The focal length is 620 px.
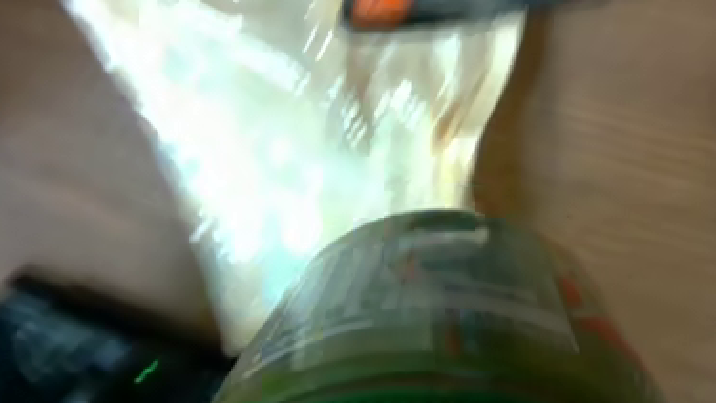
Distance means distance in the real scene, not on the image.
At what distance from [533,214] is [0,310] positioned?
1.364 ft

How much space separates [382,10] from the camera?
0.17 m

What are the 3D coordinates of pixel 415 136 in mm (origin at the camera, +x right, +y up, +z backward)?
(19, 20, -199)

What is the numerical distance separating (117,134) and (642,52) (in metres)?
0.25

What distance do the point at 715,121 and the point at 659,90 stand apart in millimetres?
19

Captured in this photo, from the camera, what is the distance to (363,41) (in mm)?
191

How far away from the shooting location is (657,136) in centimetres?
19.0

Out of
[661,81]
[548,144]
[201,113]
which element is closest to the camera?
[661,81]

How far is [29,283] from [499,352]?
1.587ft

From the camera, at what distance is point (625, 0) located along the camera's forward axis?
0.567 feet

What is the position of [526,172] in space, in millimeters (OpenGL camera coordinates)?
(62, 11, -223)

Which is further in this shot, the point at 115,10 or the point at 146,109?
the point at 146,109

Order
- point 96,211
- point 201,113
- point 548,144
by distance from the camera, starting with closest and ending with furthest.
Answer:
point 548,144 → point 201,113 → point 96,211

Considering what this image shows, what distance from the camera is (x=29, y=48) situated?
316 millimetres

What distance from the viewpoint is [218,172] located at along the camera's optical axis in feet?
0.82

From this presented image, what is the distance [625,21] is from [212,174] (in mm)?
160

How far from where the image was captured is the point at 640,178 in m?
0.20

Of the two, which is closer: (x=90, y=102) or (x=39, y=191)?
(x=90, y=102)

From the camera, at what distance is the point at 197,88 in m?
0.23

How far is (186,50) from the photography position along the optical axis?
0.22 m

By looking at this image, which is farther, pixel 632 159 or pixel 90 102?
pixel 90 102

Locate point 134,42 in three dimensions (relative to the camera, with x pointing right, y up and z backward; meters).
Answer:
(-0.075, 0.053, -0.227)
